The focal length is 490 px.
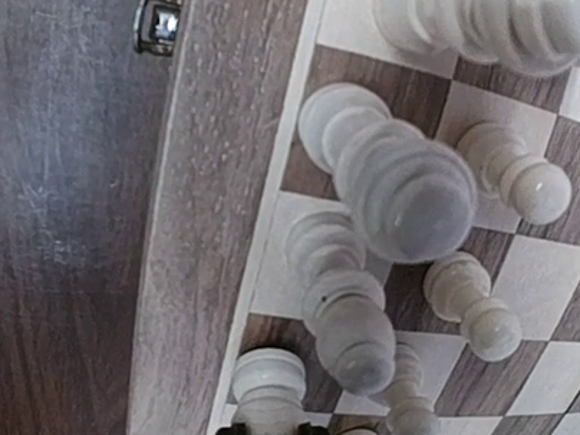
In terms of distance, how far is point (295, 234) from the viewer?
101 millimetres

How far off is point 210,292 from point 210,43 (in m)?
0.054

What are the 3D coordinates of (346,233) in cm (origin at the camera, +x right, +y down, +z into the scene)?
(1.1, 0.3, 9.7)

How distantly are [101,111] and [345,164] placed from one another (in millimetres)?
73

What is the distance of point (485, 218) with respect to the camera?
10.8cm

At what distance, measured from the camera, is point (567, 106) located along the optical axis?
0.099 m

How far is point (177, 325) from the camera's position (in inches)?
4.34

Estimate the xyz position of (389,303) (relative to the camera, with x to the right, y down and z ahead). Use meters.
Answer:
(0.024, 0.021, 0.114)

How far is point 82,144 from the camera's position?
114 millimetres

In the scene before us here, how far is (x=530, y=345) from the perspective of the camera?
127mm

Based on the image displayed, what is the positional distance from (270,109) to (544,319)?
0.096 meters

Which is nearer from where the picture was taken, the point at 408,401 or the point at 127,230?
the point at 408,401

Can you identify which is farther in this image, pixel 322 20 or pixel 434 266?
pixel 434 266

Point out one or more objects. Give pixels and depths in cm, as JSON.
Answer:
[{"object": "small metal clasp", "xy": [158, 20], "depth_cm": 8.7}]

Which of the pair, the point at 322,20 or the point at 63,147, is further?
the point at 63,147

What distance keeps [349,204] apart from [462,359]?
0.281ft

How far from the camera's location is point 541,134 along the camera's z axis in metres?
0.101

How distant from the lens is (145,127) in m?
0.114
